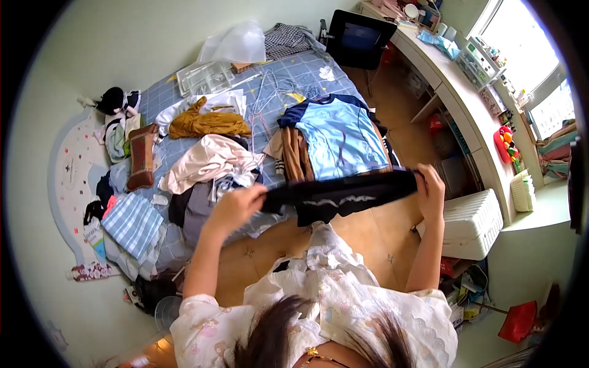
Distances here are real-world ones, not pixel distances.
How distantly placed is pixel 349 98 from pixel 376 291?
1.086 metres

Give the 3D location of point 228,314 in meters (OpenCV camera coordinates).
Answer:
(-0.112, 0.216, 0.249)

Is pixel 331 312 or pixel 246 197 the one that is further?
pixel 246 197

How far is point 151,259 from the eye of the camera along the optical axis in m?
0.870

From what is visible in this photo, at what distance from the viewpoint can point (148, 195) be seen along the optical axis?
3.389 feet

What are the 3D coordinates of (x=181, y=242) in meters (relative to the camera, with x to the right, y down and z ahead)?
(-0.669, 0.340, 0.937)

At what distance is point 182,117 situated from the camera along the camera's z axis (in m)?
1.036

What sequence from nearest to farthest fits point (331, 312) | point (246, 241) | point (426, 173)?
point (331, 312), point (426, 173), point (246, 241)

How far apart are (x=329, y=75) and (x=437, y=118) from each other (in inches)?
48.66

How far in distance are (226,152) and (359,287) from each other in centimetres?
92.8

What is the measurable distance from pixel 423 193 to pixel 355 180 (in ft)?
0.502

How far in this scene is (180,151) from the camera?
1088mm

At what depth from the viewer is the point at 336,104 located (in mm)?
1029

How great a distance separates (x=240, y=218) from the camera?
0.343 meters

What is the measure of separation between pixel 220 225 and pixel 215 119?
36.76 inches

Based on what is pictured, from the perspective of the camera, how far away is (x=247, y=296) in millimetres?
392

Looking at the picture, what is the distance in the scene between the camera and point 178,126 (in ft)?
3.486

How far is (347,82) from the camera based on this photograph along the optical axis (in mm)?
1135

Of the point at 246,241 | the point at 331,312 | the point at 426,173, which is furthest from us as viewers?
the point at 246,241

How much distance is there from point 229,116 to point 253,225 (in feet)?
2.183

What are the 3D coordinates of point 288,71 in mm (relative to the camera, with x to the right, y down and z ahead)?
(-40, -799, 1156)

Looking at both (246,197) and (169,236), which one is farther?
(169,236)

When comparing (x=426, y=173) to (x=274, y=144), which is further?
(x=274, y=144)
